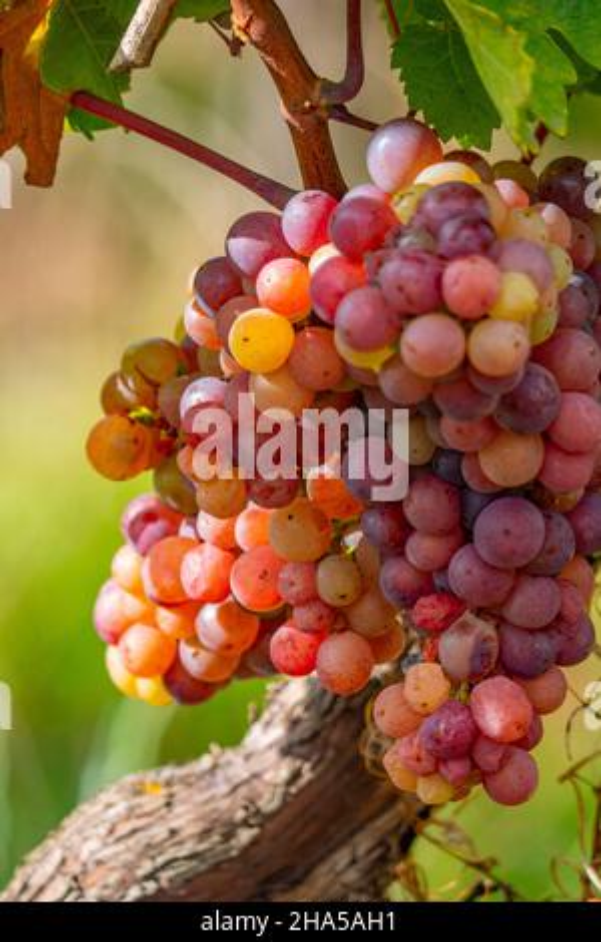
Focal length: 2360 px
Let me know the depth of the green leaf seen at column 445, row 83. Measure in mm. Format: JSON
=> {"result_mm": 574}
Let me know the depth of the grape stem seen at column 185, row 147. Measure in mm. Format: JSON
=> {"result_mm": 569}
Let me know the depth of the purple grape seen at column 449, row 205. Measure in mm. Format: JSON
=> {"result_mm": 492}
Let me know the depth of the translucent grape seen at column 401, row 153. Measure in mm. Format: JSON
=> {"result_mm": 520}
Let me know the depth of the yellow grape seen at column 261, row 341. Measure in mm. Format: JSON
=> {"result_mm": 523}
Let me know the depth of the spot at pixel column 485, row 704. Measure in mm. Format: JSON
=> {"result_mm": 525}
